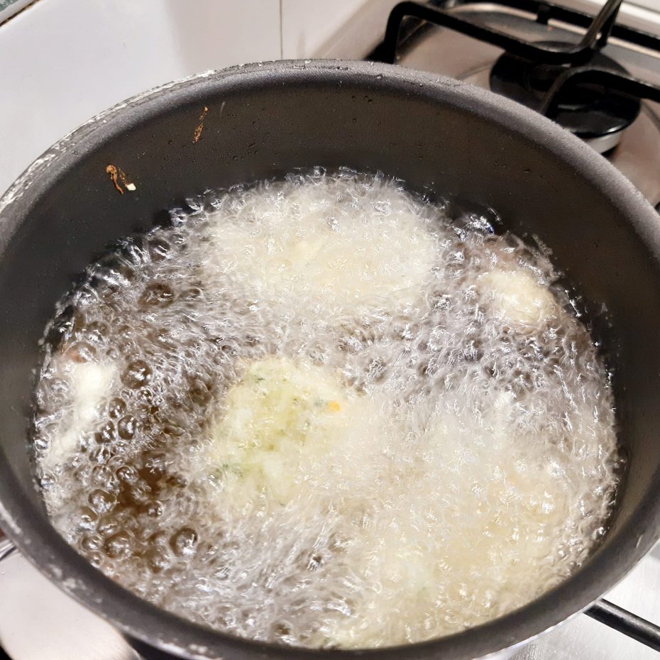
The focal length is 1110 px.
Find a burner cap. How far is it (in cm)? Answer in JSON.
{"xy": [577, 101], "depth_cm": 53.3}
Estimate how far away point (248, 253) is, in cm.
45.8
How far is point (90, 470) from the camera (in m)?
0.40
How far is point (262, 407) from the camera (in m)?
0.41
